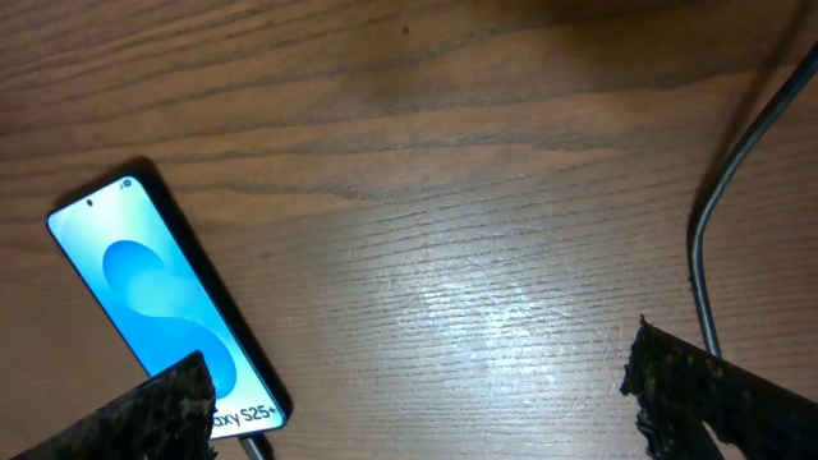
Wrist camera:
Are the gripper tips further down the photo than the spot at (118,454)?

No.

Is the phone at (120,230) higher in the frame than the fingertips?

Yes.

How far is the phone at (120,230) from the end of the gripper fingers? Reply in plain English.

It's 18.4 centimeters.

